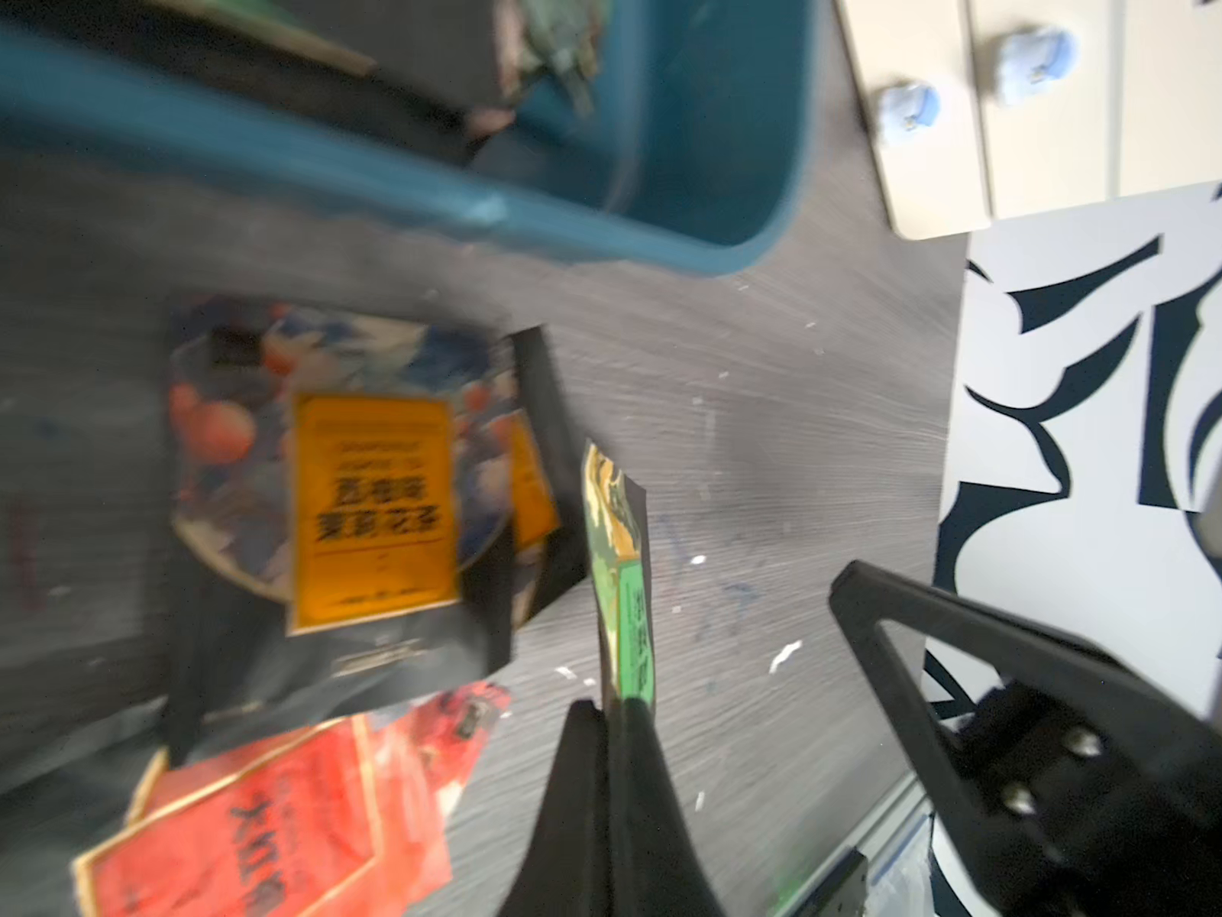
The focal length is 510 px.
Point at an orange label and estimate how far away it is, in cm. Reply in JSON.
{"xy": [373, 447], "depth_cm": 12.1}
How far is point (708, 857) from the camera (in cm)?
26.3
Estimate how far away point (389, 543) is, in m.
0.121
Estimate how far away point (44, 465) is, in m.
0.095
